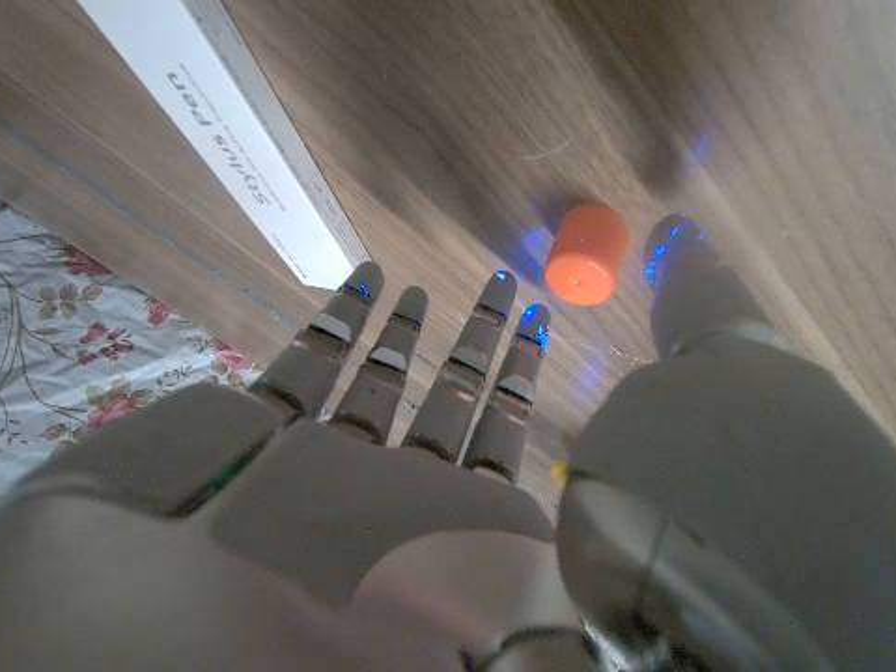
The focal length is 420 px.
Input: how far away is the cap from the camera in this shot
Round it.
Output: approximately 0.14 metres
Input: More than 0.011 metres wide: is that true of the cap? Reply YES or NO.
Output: YES
